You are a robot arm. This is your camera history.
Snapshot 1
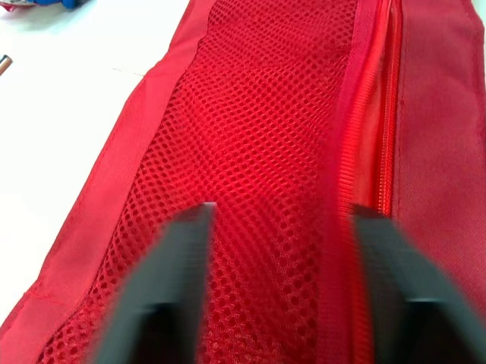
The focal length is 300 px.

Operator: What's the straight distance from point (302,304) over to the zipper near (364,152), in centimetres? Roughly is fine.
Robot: Around 7 cm, point to point.
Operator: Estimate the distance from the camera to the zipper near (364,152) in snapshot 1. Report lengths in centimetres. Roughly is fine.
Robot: Close to 12 cm.
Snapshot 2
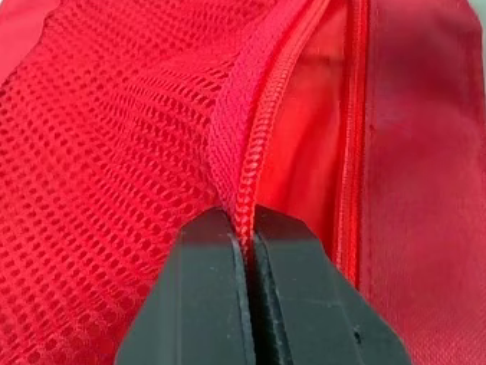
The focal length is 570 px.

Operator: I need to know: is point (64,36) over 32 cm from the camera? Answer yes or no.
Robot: No
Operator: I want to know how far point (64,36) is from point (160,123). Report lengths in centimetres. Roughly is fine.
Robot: Approximately 7 cm.
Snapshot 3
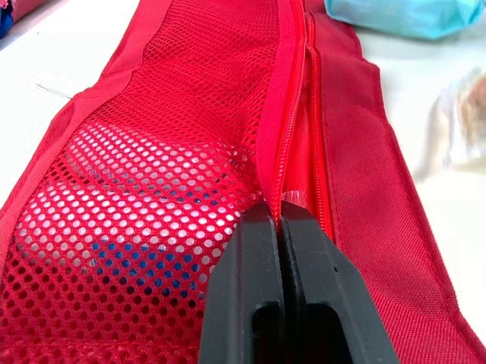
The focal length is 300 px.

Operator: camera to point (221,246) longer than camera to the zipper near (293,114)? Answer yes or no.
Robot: No
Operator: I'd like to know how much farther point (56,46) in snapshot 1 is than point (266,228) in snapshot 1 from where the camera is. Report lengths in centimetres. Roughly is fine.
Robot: Approximately 16 cm.
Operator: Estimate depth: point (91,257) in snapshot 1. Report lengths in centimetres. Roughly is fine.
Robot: 12 cm or so.
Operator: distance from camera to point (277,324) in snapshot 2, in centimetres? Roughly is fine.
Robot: About 7 cm from the camera.
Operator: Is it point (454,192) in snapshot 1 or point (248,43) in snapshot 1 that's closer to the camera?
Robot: Point (454,192) in snapshot 1 is closer to the camera.
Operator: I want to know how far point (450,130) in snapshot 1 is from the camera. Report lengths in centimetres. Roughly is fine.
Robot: That's 12 cm.
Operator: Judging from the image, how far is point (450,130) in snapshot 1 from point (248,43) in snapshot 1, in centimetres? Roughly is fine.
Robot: It's about 12 cm.
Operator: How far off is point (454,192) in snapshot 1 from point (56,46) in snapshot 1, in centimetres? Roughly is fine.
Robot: That's roughly 32 cm.
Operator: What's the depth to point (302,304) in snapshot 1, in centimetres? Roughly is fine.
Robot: Looks like 9 cm.
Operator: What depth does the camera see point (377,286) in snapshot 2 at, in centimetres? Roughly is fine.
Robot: Maybe 12 cm.
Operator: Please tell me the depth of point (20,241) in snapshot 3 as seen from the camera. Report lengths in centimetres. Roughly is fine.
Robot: Its depth is about 10 cm.
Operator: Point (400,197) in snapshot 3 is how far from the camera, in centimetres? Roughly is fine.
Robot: Roughly 11 cm.
